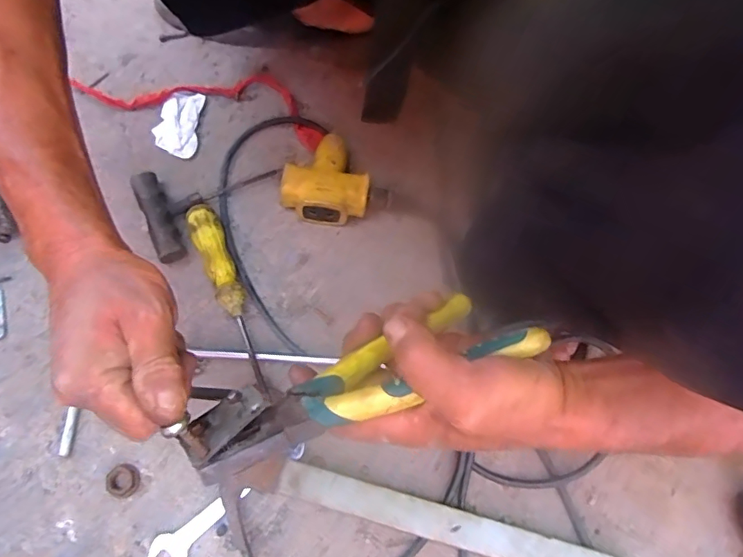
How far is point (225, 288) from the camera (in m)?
0.454
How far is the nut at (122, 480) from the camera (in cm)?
42.0
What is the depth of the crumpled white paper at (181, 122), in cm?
55.2
